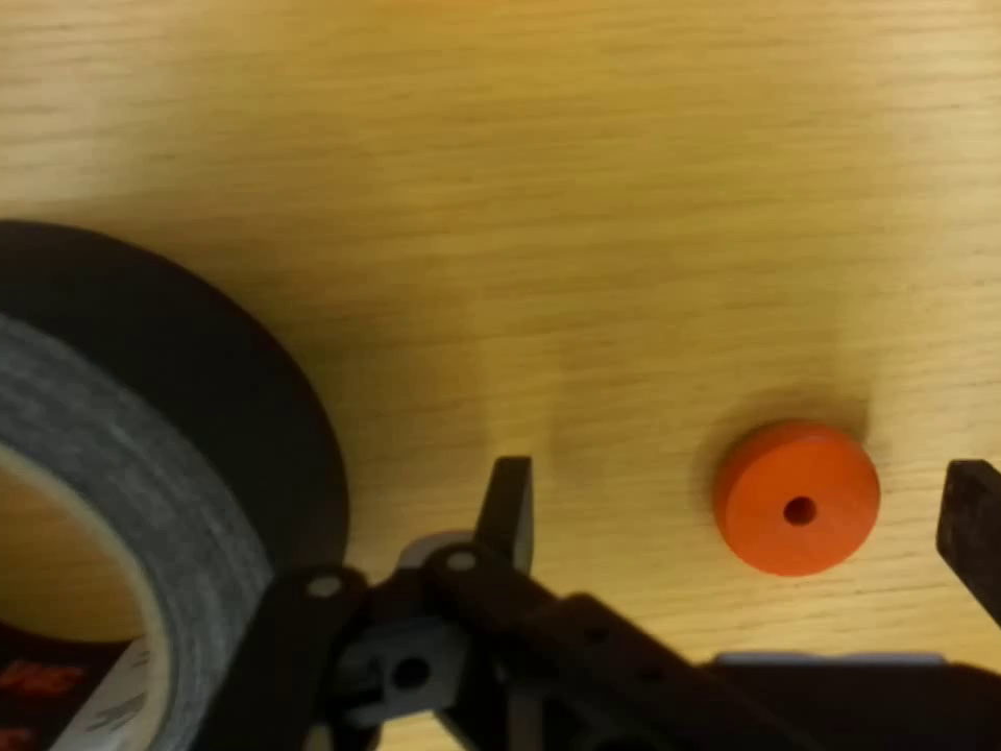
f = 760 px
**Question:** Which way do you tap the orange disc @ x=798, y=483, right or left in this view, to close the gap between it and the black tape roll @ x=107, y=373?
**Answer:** left

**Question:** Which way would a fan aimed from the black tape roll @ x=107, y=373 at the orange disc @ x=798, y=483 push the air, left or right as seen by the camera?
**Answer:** right

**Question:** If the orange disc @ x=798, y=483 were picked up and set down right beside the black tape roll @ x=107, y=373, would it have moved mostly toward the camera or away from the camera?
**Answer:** toward the camera

